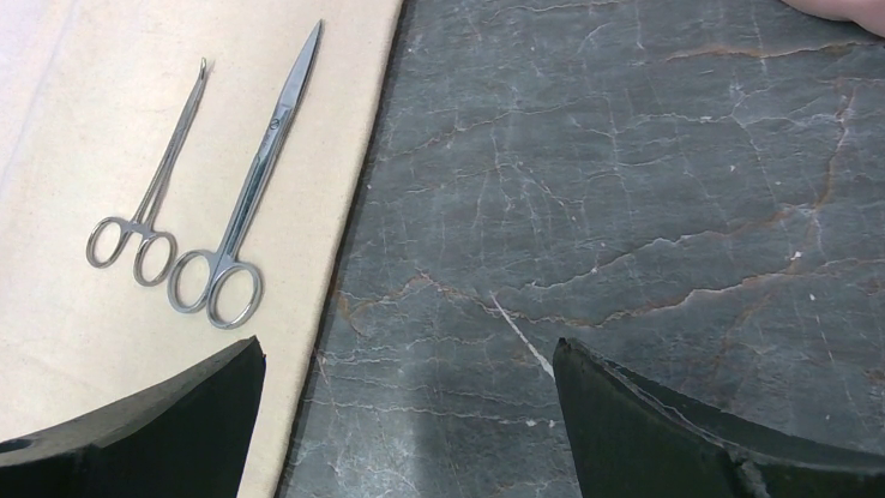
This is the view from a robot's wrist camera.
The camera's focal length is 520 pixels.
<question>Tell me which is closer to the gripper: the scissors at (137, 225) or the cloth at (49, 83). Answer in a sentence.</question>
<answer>Closer one's the scissors.</answer>
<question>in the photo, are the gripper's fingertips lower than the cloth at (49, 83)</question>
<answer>Yes.</answer>
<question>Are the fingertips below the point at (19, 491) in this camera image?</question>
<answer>No.</answer>
